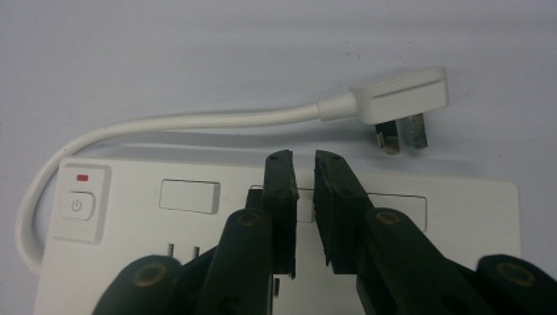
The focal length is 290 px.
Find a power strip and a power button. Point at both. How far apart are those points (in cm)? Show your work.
Power strip: at (138, 209), depth ≈ 13.6 cm
Power button: at (78, 204), depth ≈ 14.0 cm
Gap in the image plane ≈ 3.2 cm
Depth gap = 14.0 - 13.6 = 0.4 cm
Distance = √(gap in the image plane² + depth gap²) = √(3.2² + 0.4²) = 3.2 cm
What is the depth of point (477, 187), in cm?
11.1
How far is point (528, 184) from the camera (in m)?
0.129
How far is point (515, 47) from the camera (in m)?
0.137
